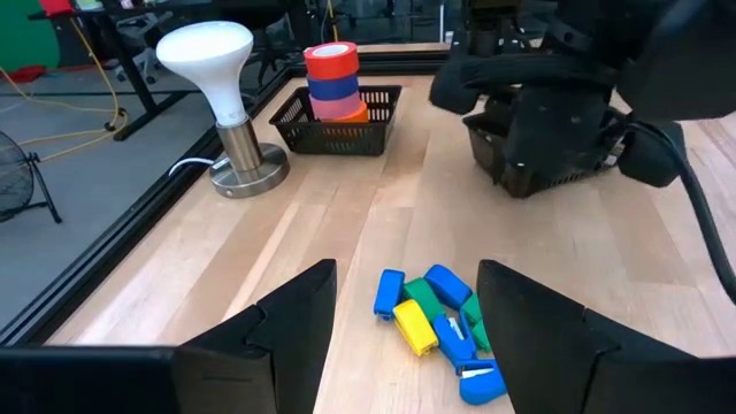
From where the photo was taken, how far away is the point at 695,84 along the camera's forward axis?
172mm

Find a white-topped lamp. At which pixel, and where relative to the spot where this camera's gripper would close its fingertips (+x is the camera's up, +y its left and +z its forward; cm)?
[224, 69], offset (16.2, 15.8, 26.5)

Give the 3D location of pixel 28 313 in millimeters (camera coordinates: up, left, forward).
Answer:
(-91, 305, 328)

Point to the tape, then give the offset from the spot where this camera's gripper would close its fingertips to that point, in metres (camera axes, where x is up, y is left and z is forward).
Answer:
(334, 73), offset (0.178, 0.053, 0.319)

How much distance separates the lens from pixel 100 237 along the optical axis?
1.315 feet

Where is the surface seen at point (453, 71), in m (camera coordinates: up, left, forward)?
(0.112, -0.066, 0.298)

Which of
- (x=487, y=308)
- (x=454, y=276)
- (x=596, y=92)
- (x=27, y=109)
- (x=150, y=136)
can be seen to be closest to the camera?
(x=487, y=308)

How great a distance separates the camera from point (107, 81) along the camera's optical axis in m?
3.371

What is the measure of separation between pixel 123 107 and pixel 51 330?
3.411 m

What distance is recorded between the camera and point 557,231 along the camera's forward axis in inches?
13.91

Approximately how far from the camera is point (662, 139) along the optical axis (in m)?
0.259

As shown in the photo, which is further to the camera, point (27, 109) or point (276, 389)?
point (27, 109)

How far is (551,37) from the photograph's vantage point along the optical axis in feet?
0.836

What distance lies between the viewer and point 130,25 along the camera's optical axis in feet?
11.227

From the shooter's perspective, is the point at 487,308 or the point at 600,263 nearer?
the point at 487,308

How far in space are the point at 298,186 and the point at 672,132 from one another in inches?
14.13

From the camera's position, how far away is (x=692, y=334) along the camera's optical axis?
26.5 cm

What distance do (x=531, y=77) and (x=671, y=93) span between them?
0.092 meters

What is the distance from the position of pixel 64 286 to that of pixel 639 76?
0.476 meters
